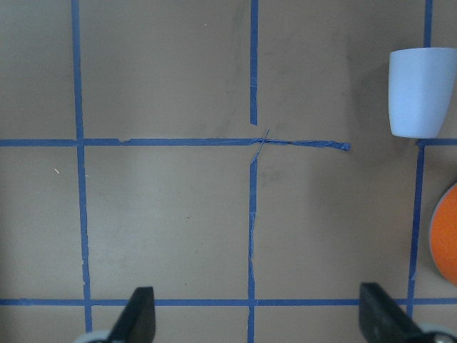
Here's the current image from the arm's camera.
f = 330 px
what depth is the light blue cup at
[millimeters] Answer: approximately 396 millimeters
